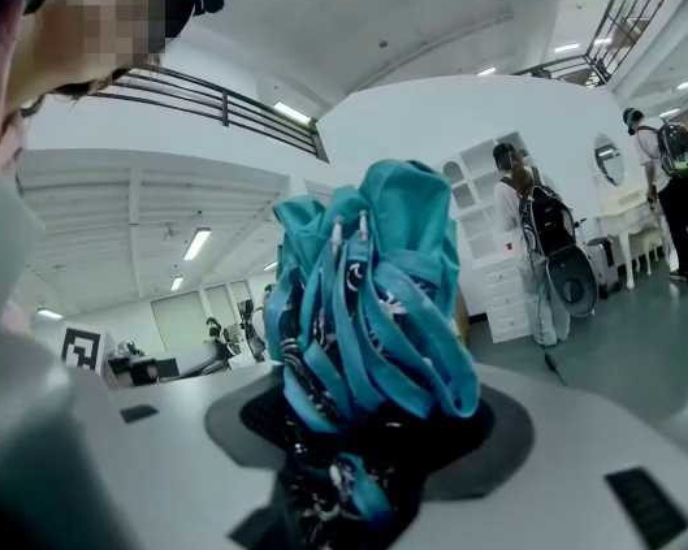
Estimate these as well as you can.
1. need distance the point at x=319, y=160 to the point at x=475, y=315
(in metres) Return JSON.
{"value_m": 2.943}
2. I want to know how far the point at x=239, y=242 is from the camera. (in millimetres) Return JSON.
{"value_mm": 3564}
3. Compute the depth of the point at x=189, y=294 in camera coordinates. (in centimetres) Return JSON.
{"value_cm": 504.8}
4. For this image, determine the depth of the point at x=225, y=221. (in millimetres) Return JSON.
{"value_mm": 2846}
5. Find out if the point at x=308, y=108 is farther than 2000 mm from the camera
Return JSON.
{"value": true}
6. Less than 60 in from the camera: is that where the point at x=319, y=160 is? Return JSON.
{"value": false}
